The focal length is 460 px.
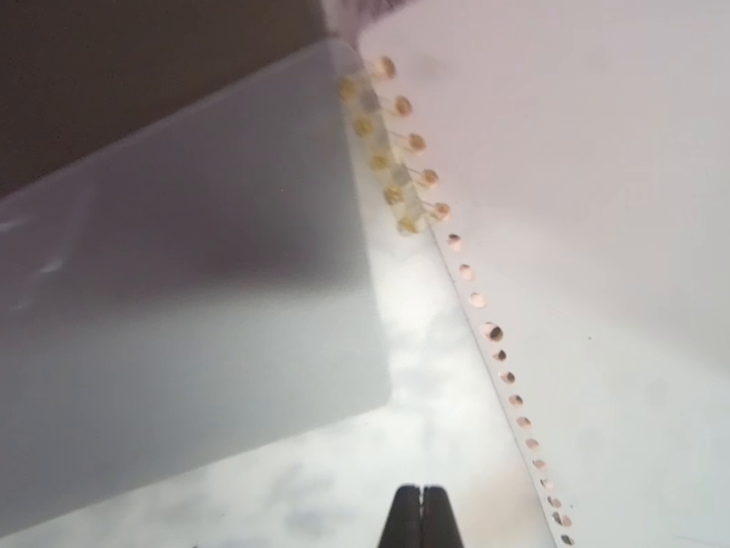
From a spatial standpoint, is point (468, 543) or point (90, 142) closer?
point (90, 142)

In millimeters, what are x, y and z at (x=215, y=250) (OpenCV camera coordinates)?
(-38, -6, 131)

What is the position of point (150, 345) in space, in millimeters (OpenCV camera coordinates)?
(-56, 17, 137)

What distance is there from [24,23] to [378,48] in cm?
7.6

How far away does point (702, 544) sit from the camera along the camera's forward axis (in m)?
0.160

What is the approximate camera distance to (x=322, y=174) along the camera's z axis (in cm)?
12.7

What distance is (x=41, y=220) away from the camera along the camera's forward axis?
12.2cm

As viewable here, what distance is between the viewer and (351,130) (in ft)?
0.405

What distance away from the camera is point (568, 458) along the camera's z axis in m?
0.166

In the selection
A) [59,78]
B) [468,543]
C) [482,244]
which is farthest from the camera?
[468,543]

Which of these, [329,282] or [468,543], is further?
[468,543]

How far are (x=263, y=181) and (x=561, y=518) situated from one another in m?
0.164

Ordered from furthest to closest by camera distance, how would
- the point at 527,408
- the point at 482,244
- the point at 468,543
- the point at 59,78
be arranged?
the point at 468,543 > the point at 527,408 > the point at 482,244 > the point at 59,78

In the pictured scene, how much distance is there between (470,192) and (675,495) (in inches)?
4.98

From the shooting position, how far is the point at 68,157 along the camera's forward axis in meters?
0.118

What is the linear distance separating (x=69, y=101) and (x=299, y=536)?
139mm

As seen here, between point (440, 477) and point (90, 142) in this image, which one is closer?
point (90, 142)

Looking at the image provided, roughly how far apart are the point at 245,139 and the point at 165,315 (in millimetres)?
49

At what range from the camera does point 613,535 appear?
0.580ft

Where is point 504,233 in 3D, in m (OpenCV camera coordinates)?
(0.042, -0.011, 0.133)

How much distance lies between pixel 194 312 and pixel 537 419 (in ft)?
0.383

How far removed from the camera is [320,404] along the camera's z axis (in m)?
0.152

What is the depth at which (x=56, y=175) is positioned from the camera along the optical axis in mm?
119
